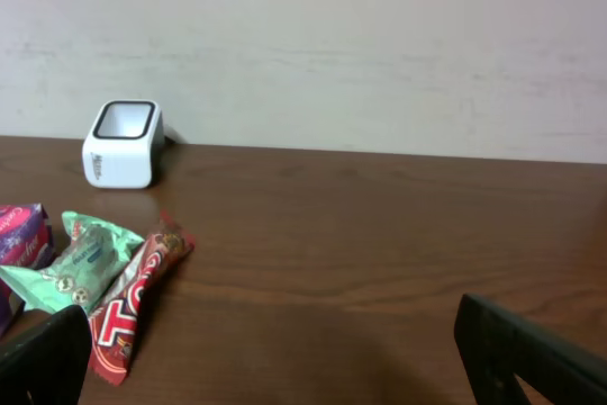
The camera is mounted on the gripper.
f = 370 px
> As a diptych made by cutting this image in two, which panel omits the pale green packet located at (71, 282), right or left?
right
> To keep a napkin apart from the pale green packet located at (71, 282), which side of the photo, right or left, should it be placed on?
right
